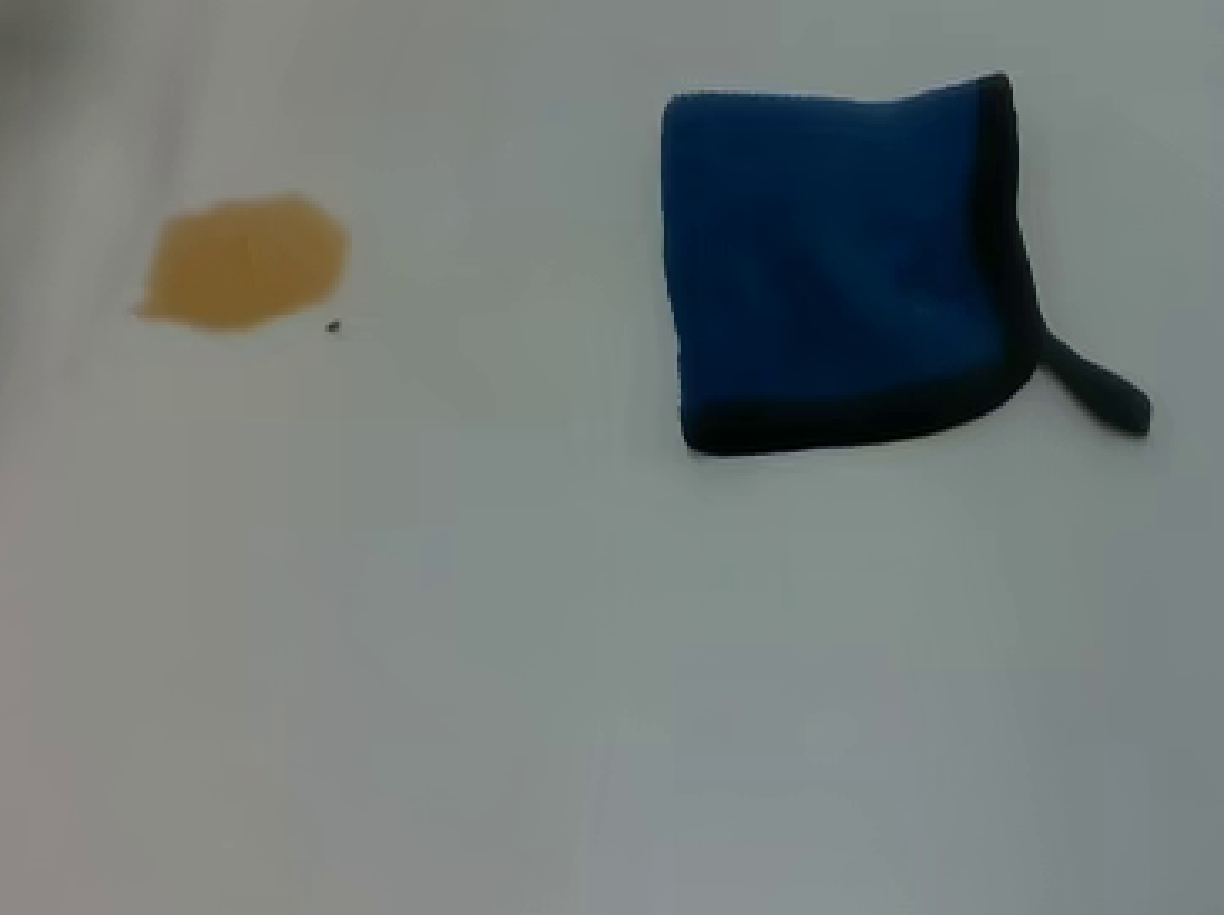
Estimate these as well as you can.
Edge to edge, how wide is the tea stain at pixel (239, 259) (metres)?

0.058 m

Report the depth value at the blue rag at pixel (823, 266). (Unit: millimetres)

583 mm

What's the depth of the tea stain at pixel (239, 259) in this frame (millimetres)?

610 mm

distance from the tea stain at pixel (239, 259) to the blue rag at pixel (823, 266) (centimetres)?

17.6 cm

